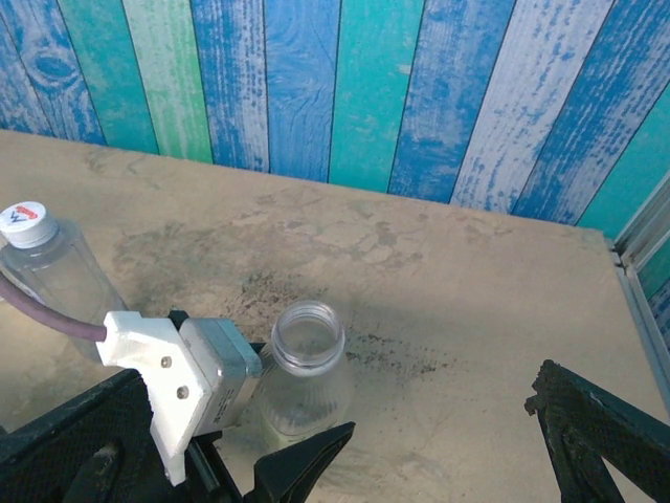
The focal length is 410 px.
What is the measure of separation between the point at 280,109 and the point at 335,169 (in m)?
0.12

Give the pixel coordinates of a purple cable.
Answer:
[45,311]

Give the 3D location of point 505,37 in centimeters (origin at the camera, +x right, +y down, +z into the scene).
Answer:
(19.3, -24.1, 46.2)

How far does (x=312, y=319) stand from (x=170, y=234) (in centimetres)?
36.7

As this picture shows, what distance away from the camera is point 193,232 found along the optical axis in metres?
0.54

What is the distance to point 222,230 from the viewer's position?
0.55 meters

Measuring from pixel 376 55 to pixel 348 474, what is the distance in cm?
46.1

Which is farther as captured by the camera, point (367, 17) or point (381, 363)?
point (367, 17)

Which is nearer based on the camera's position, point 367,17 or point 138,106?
point 367,17

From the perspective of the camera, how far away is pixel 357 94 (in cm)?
54.4

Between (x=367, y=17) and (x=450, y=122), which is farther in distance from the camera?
(x=450, y=122)

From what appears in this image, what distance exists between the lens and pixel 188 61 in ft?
1.83

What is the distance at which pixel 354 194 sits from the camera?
617 mm

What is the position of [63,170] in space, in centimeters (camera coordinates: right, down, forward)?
(-41.0, -11.9, 61.3)

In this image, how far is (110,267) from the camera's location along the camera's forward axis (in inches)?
19.38

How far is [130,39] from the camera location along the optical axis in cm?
55.2

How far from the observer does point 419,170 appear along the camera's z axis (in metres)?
0.60

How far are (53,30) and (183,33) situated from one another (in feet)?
0.65
